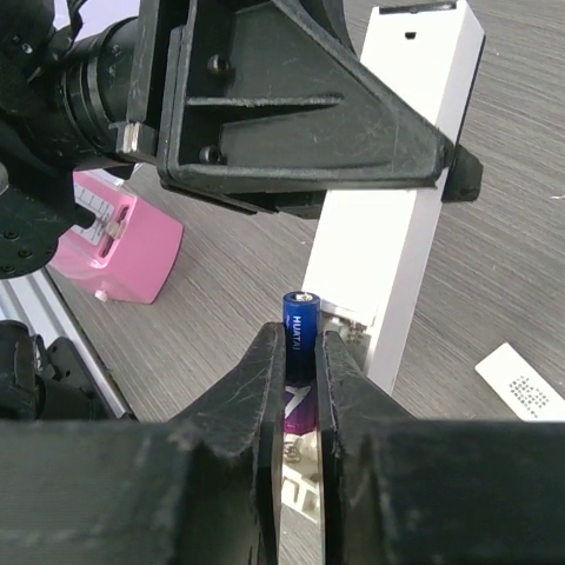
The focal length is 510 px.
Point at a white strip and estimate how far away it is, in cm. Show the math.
Position in the image: (529, 394)
Endpoints: (512, 410), (543, 379)
Apparent size = √((543 − 512)² + (410 − 379)²) = 44 px
Actual size ≈ 2.9 cm
Depth = focal length × actual size ÷ apparent size = 510 × 2.9 ÷ 44 = 33.6 cm
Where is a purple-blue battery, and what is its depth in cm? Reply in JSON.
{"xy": [300, 303], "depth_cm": 14.1}
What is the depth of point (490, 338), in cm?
36.2
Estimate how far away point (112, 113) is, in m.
0.200
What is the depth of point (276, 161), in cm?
15.3
